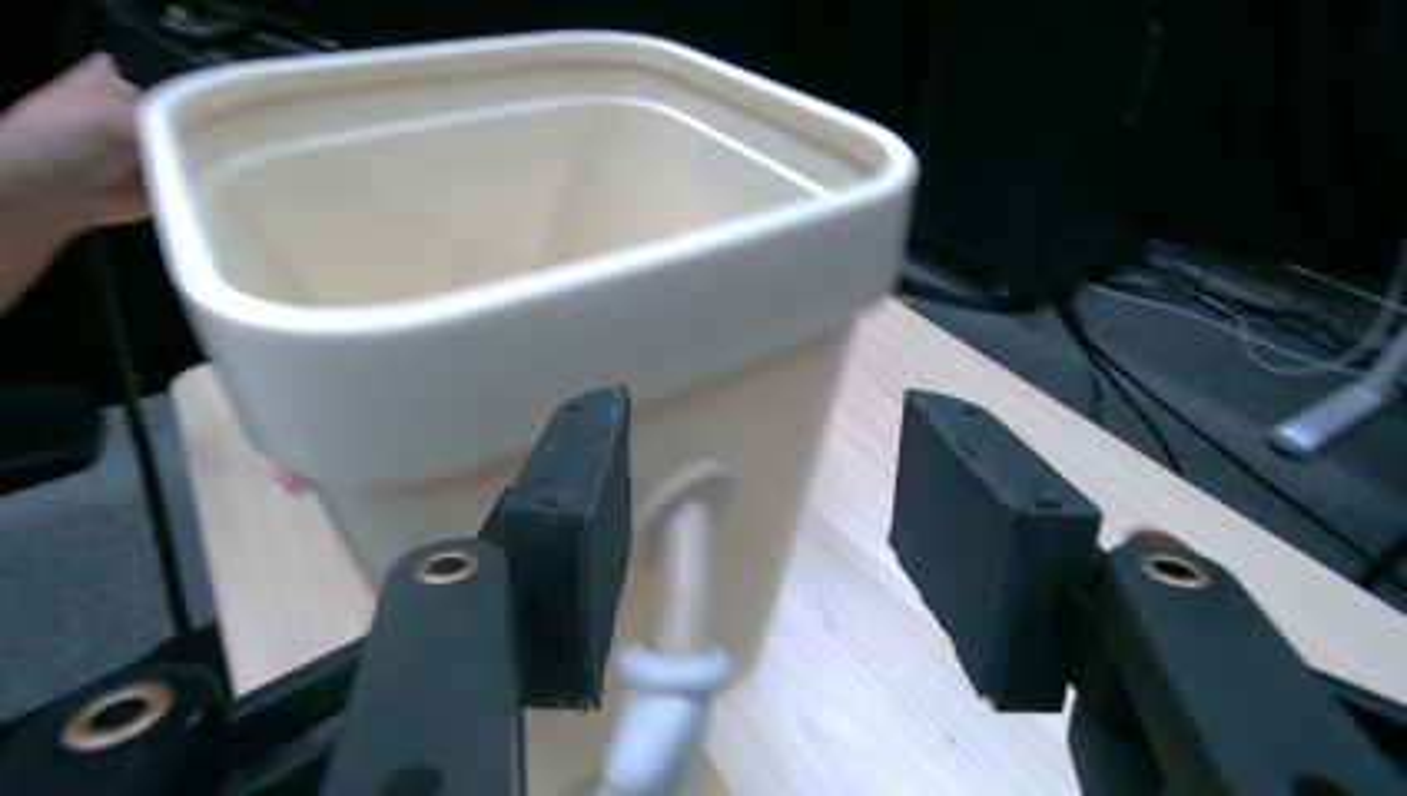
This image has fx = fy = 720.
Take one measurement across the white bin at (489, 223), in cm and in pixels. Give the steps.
Real size ≈ 16.6 cm
Opposite edges: (162, 229), (831, 384)
Size in pixels = √((831 - 162)² + (384 - 229)²) = 687 px
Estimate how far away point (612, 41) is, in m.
0.269
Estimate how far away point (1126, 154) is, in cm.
168.4
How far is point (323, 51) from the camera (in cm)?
39.8
